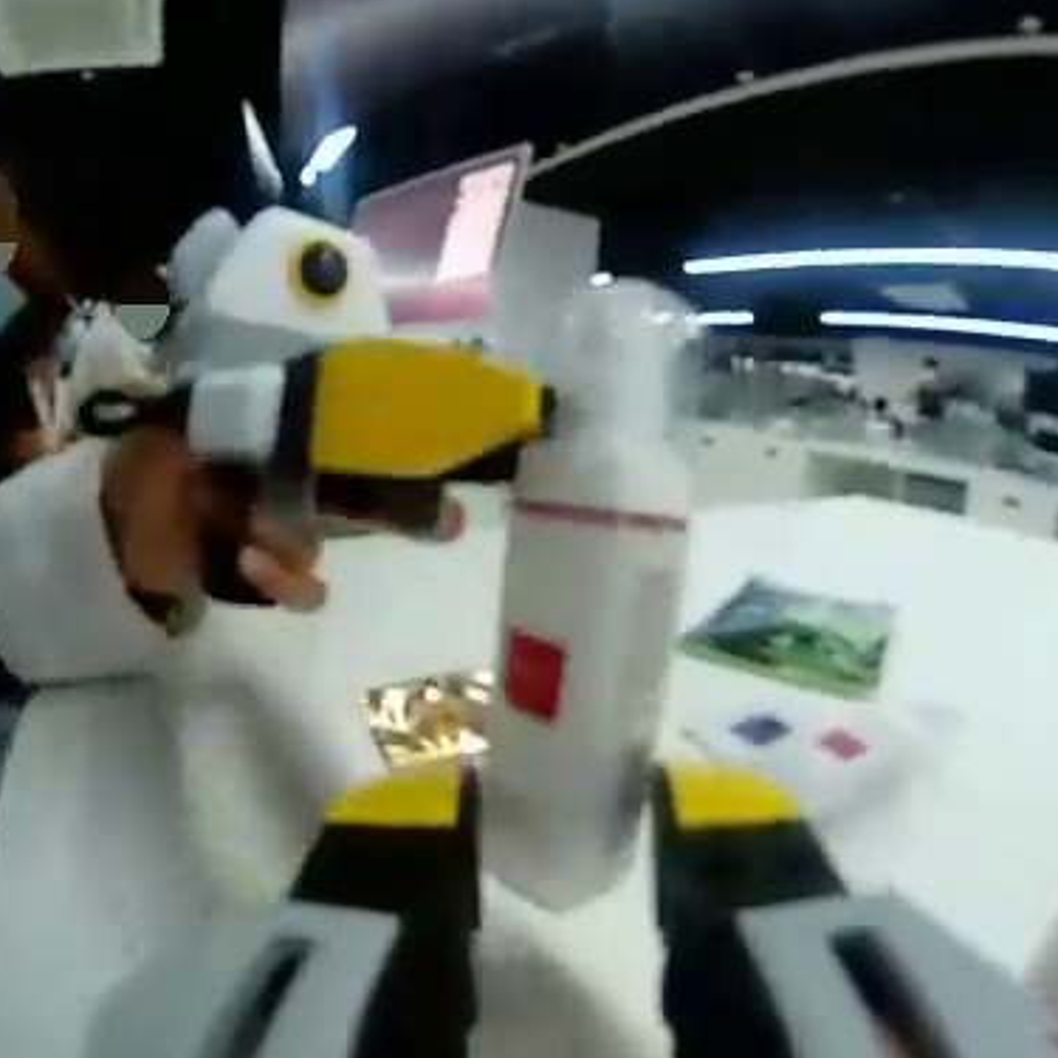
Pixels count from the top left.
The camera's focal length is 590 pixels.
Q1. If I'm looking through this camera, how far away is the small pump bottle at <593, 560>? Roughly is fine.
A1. Looks like 10 centimeters.

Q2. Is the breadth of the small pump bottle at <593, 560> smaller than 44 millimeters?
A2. yep

